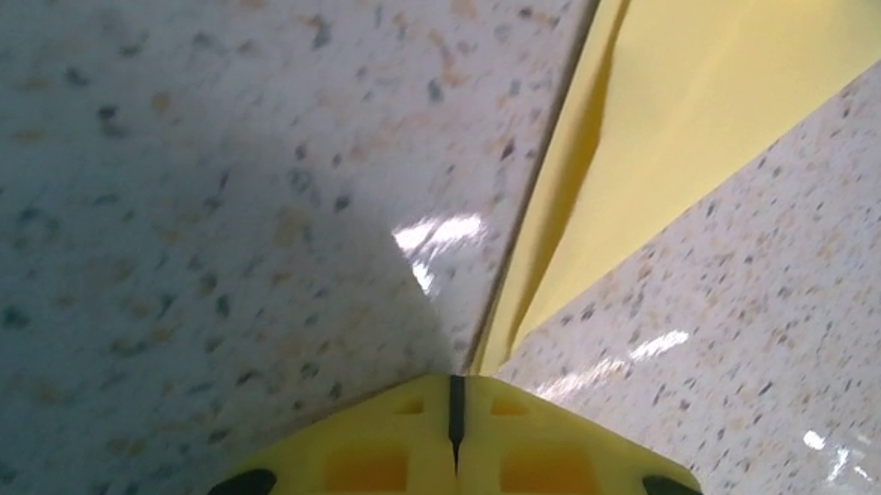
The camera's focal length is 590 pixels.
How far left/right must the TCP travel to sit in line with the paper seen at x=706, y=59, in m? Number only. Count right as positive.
0.043

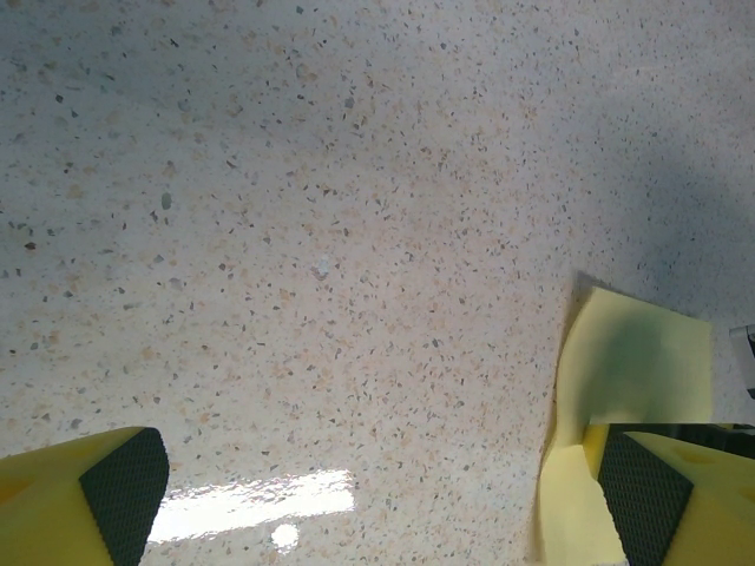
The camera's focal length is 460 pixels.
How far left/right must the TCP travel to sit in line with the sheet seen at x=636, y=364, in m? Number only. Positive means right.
0.187

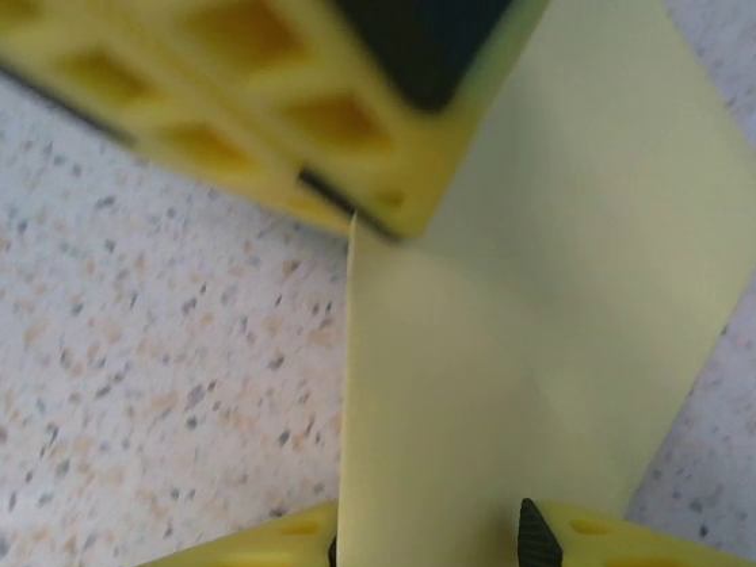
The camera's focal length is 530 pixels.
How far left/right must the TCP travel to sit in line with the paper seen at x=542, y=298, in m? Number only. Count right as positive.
0.021

